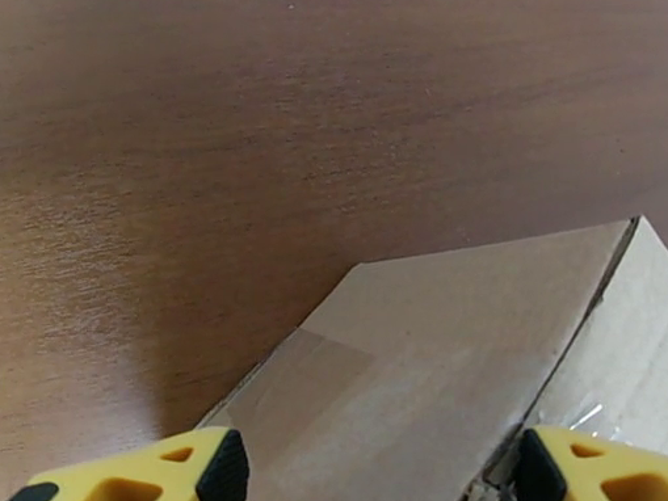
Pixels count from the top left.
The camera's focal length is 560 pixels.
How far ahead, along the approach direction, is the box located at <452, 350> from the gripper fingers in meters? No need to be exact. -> 0.03
